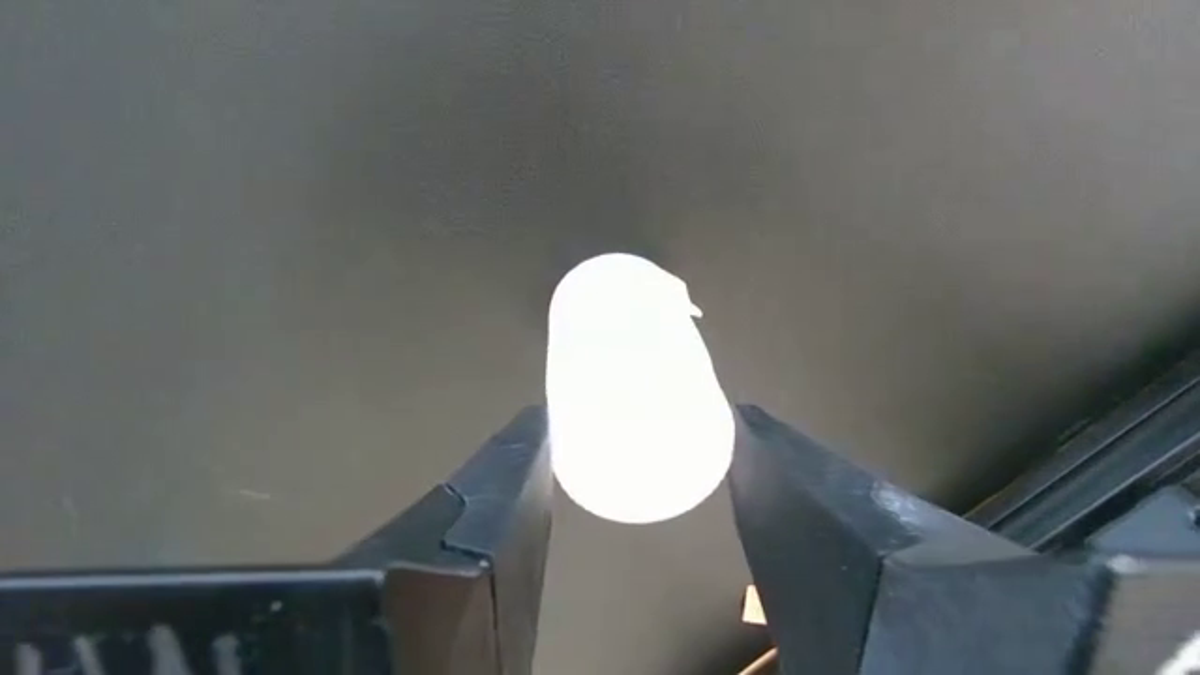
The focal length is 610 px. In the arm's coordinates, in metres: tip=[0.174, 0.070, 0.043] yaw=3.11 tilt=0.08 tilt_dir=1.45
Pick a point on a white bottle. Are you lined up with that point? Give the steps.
White bottle: pixel (638, 392)
Going straight down, the gripper lands at: (657, 442)
Gap right in the picture ≈ -0.005 m
Gap up in the picture ≈ 0.016 m
Picture right, in the arm's axes = (cos(yaw), sin(yaw)) = (cos(3.11), sin(3.11)) = (-1.000, 0.032)
Picture up, in the arm's axes = (-sin(yaw), cos(yaw)) = (-0.032, -1.000)
Move = gap right × picture right + gap up × picture up = -0.005 × (-1.000, 0.032) + 0.016 × (-0.032, -1.000) = (0.004, -0.016) m
Target = tip + move = (0.174, 0.070) + (0.004, -0.016) = (0.178, 0.054) m
Distance to move = √(0.004² + (-0.016)²) = 0.016 m
Lined up (within 0.02 m)? 0.016 < 0.02, so yes
